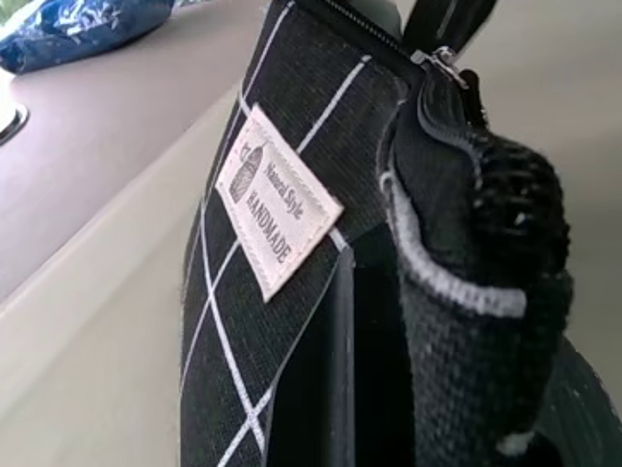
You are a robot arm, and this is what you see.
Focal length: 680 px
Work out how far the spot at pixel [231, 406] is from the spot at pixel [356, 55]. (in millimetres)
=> 73 mm
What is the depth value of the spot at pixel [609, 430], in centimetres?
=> It's roughly 6.5 cm from the lens.
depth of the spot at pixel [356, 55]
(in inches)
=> The depth is 5.3 in.
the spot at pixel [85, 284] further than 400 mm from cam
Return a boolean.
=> false
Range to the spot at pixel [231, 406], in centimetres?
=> The camera is 13.1 cm from the spot at pixel [231, 406].
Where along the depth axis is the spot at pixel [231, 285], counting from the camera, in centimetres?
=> It's roughly 15.2 cm from the lens.
